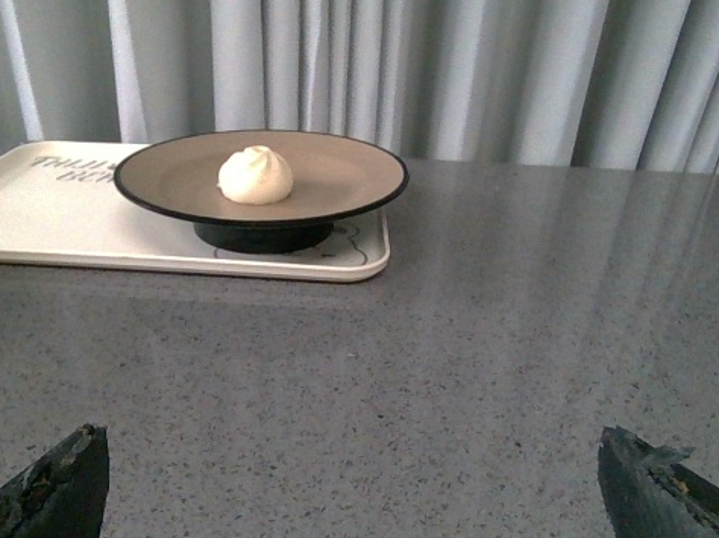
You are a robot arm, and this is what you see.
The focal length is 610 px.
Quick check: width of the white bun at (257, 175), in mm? 57 mm
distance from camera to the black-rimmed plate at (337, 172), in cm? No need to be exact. 52 cm
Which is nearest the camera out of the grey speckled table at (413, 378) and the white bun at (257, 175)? the grey speckled table
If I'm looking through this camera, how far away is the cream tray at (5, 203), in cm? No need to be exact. 54 cm
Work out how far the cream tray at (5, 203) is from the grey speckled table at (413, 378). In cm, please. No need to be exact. 41 cm
